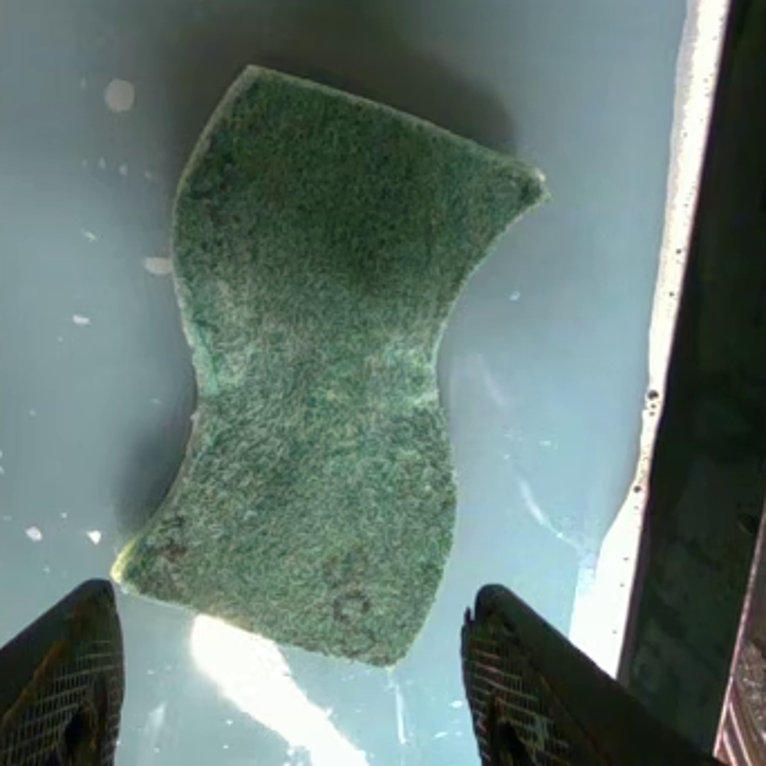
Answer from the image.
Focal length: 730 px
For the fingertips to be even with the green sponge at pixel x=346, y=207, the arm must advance 2.8 inches.
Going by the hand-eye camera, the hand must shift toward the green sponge up.
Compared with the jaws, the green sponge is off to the right.
